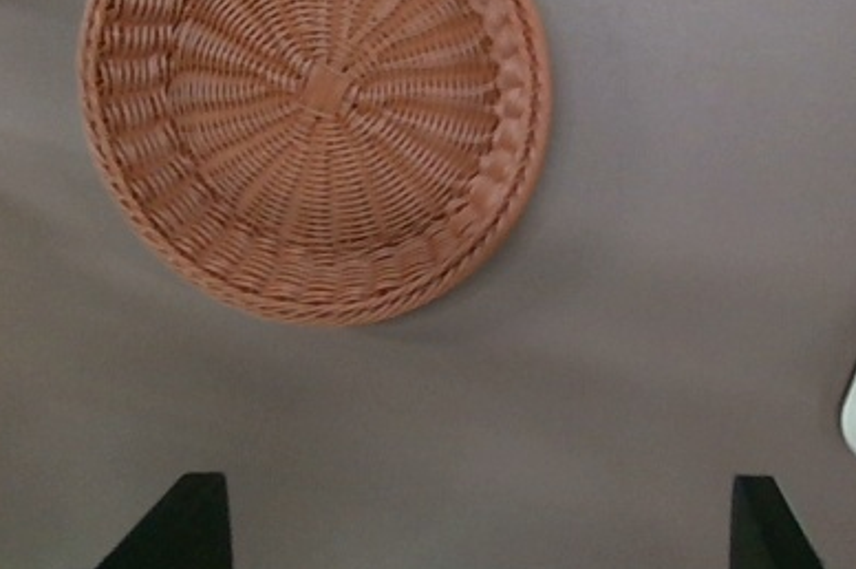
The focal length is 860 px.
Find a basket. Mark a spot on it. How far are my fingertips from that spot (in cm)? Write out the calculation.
Where the fingertips would meet: pixel (487, 488), depth ~ 16.3 cm
Basket: pixel (316, 65), depth ~ 56.2 cm
Ahead = object depth - fingertip depth = 56.2 - 16.3 = 39.9 cm
Right of the fingertips ~ -14.2 cm
Down from the fingertips ~ -15.1 cm
Distance = sqrt(ahead**2 + right**2 + down**2) = sqrt(39.9**2 + (-14.2)**2 + (-15.1)**2) = 45.0 cm
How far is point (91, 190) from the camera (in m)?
0.59
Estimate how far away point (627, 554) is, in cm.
62.4
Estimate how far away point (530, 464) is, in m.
0.61
